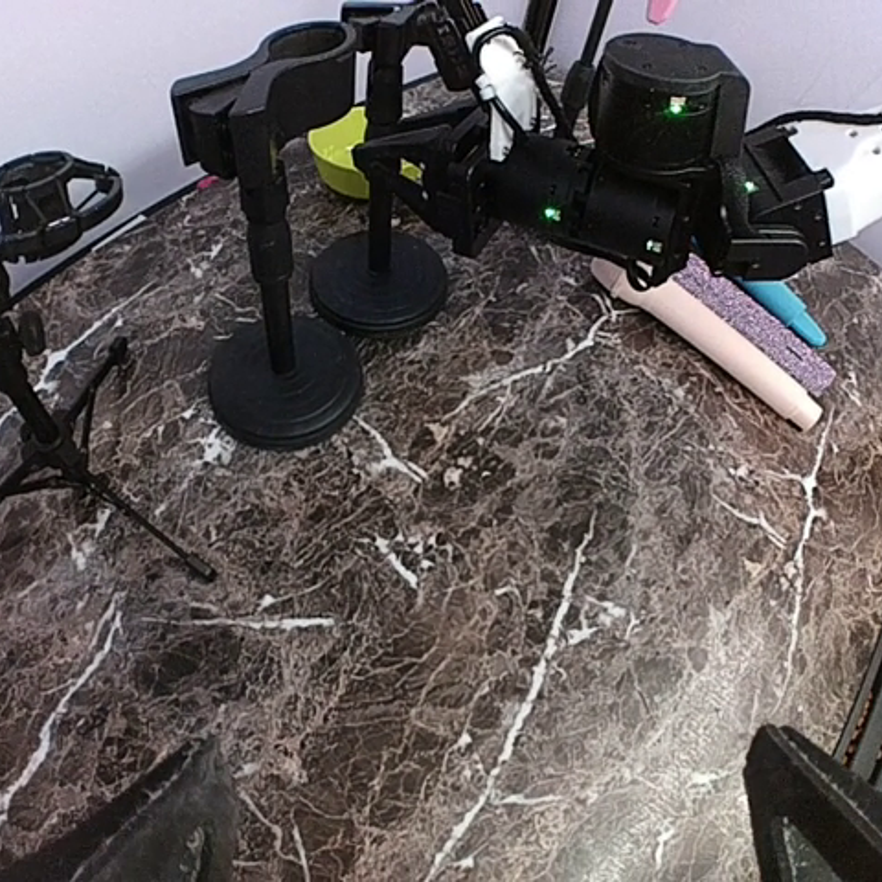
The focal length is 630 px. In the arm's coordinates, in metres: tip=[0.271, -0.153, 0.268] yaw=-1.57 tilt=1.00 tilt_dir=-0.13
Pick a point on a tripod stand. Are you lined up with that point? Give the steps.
Tripod stand: pixel (26, 192)
Going straight down, the gripper lands at: (401, 795)
Error right in the picture: about -0.211 m
Error up in the picture: about 0.225 m
Picture right, in the arm's axes = (cos(yaw), sin(yaw)) = (cos(-1.57), sin(-1.57)) = (0.001, -1.000)
Picture up, in the arm's axes = (-sin(yaw), cos(yaw)) = (1.000, 0.001)
Move = error right * picture right + error up * picture up = -0.211 * (0.001, -1.000) + 0.225 * (1.000, 0.001) = (0.225, 0.211) m
Goal = tip + move = (0.271, -0.153) + (0.225, 0.211) = (0.496, 0.058) m
Length of the move = sqrt(0.225^2 + 0.211^2) = 0.308 m
Lined up (within 0.02 m)? 0.308 >= 0.02, so no
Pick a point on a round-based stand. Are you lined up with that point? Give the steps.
Round-based stand: pixel (276, 412)
Going straight down, the gripper lands at: (401, 795)
Error right in the picture: about -0.093 m
Error up in the picture: about 0.228 m
Picture right, in the arm's axes = (cos(yaw), sin(yaw)) = (cos(-1.57), sin(-1.57)) = (0.001, -1.000)
Picture up, in the arm's axes = (-sin(yaw), cos(yaw)) = (1.000, 0.001)
Move = error right * picture right + error up * picture up = -0.093 * (0.001, -1.000) + 0.228 * (1.000, 0.001) = (0.228, 0.093) m
Goal = tip + move = (0.271, -0.153) + (0.228, 0.093) = (0.499, -0.060) m
Length of the move = sqrt(0.228^2 + 0.093^2) = 0.246 m
Lined up (within 0.02 m)? 0.246 >= 0.02, so no
